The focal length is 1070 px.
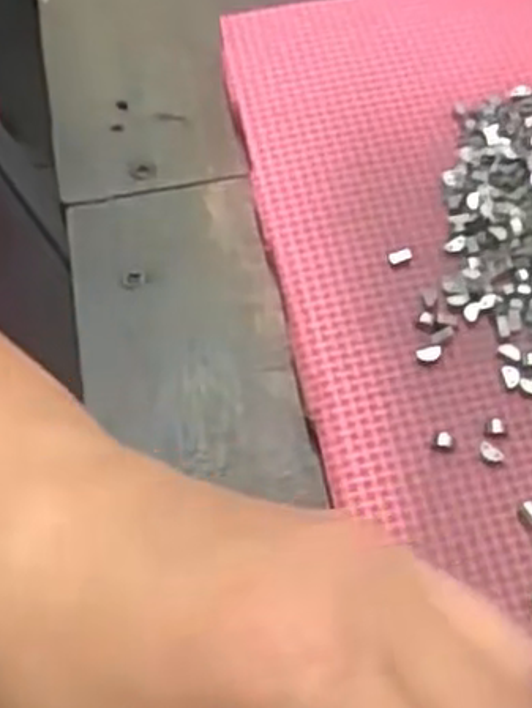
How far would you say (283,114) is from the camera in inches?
13.68

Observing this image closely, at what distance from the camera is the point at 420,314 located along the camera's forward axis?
0.292 m

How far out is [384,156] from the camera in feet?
1.076

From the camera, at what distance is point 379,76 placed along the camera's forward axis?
35.0 centimetres

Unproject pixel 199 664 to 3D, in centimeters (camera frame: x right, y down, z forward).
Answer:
(-1.1, 5.1, 17.7)

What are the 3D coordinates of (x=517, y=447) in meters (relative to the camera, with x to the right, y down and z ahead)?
(0.064, 0.024, 0.268)

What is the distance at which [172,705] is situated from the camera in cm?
17.9

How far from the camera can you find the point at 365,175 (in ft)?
1.064

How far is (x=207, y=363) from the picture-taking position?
1.014 ft

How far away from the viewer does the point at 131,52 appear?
15.53 inches

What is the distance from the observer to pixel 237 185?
348mm
